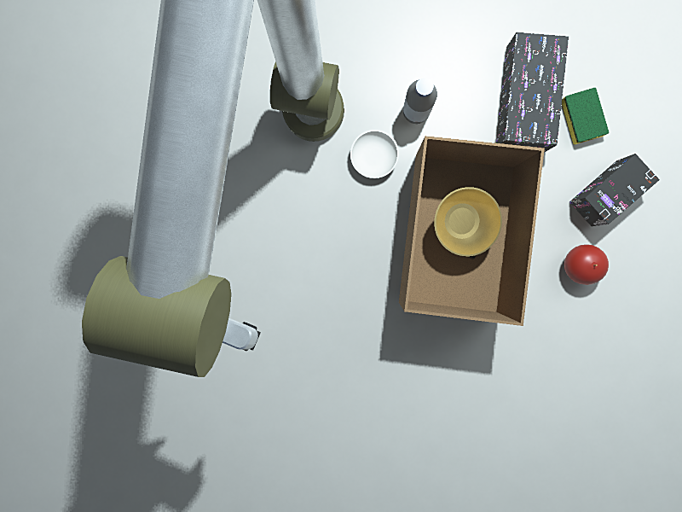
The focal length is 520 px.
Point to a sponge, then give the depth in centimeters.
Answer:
(585, 116), 100.8 centimeters

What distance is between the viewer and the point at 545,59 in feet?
3.182

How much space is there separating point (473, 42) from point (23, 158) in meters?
0.962

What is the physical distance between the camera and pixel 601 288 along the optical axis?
103.5cm

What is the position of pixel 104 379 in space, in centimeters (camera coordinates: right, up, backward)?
(-49.4, -25.7, -108.9)

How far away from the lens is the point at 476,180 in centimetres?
104.4

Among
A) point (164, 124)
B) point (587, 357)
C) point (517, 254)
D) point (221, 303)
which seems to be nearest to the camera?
point (164, 124)

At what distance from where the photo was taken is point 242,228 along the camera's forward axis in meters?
1.072

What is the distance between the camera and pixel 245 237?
42.21 inches

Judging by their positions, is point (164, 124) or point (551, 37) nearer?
point (164, 124)

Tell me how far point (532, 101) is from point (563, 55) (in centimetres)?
10.2

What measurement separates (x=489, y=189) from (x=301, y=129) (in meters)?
0.394

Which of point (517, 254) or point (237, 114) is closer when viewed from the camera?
point (517, 254)

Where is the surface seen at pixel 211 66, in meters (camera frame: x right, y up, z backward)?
(-0.102, 0.149, -0.410)

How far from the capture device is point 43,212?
3.592ft

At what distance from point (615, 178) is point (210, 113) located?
813 mm

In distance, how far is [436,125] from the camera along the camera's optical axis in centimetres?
105.1

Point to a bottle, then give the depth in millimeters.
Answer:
(419, 101), 930 millimeters

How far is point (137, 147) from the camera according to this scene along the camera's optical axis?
108.4 cm

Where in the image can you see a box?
(614, 190)
